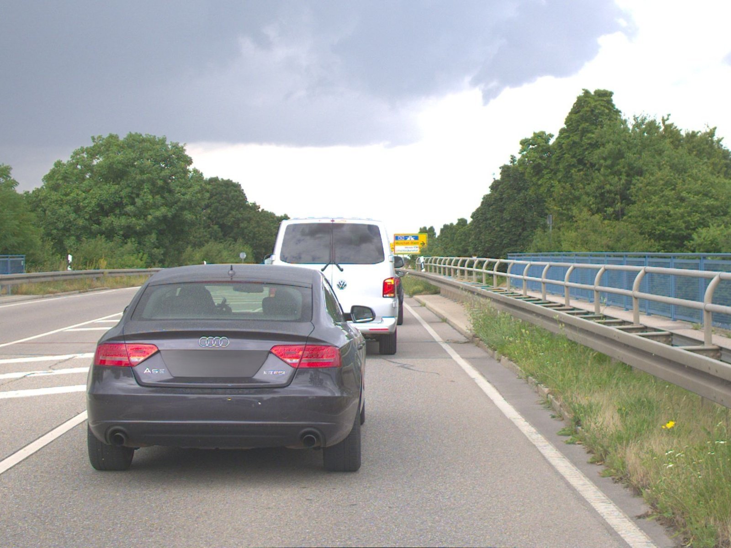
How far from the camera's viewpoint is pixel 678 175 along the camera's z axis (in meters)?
55.6

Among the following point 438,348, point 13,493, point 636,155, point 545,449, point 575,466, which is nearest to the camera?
point 13,493

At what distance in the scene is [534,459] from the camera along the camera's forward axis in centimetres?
1149

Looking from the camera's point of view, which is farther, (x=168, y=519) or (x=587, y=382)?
(x=587, y=382)

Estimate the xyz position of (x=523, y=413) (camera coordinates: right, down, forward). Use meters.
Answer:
(1.48, 1.30, 14.64)

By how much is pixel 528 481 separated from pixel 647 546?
230cm

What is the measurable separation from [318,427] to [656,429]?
8.70ft

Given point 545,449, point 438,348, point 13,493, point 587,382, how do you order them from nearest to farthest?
point 13,493, point 545,449, point 587,382, point 438,348

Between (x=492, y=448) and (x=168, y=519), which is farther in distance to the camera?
(x=492, y=448)

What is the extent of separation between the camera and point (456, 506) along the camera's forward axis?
30.6 ft

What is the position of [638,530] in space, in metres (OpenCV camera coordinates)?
(1.50, 1.40, 8.58)

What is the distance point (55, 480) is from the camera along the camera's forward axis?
10.2m

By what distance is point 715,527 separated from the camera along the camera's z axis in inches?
299

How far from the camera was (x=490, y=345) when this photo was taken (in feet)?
80.9

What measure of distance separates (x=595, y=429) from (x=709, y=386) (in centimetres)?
163

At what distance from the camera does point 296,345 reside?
31.6ft

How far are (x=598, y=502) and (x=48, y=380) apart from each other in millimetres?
9741

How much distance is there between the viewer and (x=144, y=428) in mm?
9623

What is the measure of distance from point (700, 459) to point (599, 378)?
226 inches

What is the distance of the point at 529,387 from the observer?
1726 cm

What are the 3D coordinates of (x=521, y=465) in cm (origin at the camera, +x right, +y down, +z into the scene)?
(112, 136, 1118)

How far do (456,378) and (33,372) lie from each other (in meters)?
5.08
